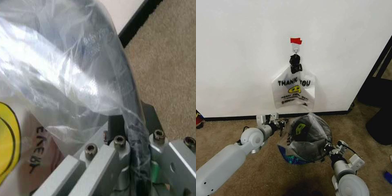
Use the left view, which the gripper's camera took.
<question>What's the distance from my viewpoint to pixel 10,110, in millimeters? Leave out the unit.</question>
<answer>168</answer>
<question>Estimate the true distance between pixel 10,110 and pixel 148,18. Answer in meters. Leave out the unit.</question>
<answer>0.47</answer>
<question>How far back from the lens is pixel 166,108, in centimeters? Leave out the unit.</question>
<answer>37</answer>
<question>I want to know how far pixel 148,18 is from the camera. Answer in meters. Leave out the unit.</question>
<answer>0.49</answer>
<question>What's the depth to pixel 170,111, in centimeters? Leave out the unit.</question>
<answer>36</answer>
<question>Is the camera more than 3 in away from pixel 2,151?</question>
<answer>Yes.</answer>
